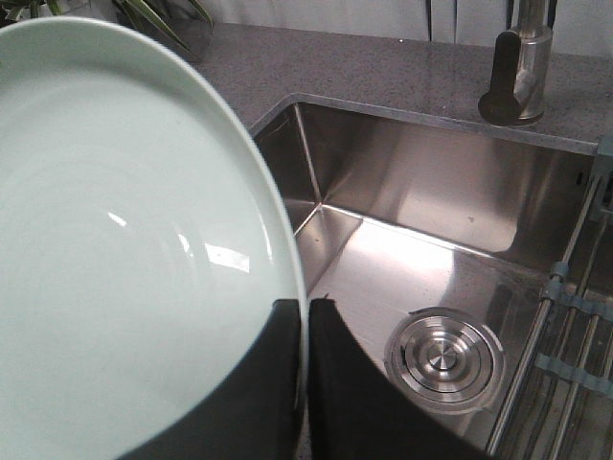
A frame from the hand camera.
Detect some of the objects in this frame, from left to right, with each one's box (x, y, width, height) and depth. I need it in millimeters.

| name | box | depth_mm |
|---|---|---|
| stainless steel sink | [256, 104, 337, 344] | 674 |
| metal sink strainer | [385, 308, 119, 106] | 563 |
| metal faucet | [478, 0, 75, 126] | 459 |

